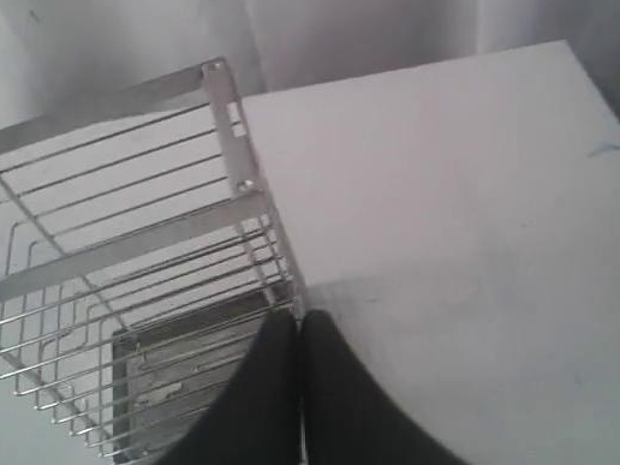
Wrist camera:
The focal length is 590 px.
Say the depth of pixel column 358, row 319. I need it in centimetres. Approximately 44.8 centimetres
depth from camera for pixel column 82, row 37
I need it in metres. Approximately 0.622 metres
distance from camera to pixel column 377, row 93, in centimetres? Approximately 60.5 centimetres
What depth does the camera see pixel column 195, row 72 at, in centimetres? Approximately 28.8 centimetres
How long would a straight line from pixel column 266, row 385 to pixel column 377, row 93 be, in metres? Approximately 0.547 metres
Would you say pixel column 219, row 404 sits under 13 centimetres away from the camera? Yes
